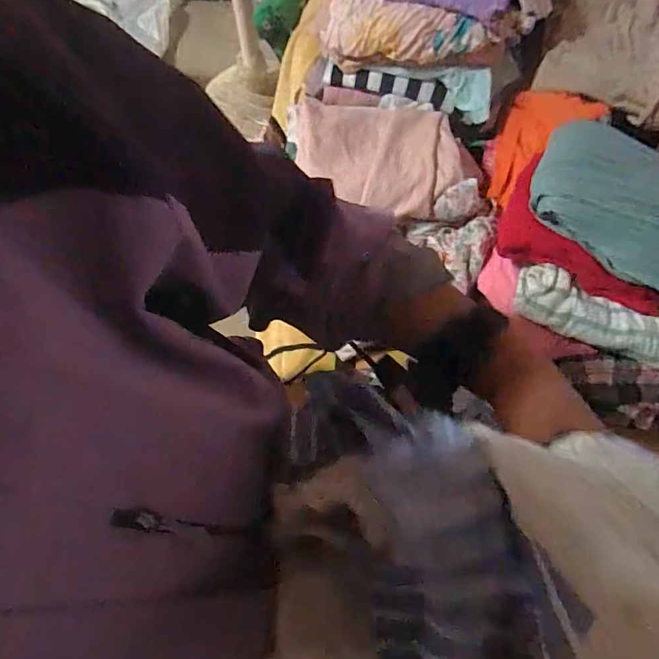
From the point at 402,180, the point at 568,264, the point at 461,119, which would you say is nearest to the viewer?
the point at 568,264

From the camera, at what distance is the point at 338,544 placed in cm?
20.6

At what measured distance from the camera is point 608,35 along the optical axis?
70.3 centimetres

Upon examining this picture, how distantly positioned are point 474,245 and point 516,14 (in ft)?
1.093

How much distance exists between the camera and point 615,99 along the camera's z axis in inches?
26.27

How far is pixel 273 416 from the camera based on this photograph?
0.235 m

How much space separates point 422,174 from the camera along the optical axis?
64.3 centimetres

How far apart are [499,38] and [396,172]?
237 mm

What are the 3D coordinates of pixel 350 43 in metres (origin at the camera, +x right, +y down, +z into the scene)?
(0.029, -0.411, 0.681)

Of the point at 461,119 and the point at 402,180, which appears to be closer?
the point at 402,180

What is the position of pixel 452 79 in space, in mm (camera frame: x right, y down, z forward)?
(182, -367, 696)

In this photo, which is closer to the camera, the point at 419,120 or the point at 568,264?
the point at 568,264

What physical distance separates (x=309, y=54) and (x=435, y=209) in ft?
1.561

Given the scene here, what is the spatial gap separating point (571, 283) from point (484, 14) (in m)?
0.403

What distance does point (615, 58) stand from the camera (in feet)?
2.259

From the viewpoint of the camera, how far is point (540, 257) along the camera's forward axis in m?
0.526

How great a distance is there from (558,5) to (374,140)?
355 mm

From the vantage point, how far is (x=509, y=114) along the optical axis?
28.20 inches

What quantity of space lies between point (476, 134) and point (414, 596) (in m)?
0.722

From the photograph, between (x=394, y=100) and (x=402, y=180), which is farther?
(x=394, y=100)

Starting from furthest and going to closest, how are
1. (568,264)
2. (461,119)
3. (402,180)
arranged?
(461,119), (402,180), (568,264)

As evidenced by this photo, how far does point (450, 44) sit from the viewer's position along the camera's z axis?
2.170ft

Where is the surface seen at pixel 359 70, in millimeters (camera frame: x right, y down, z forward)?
(44, -394, 718)
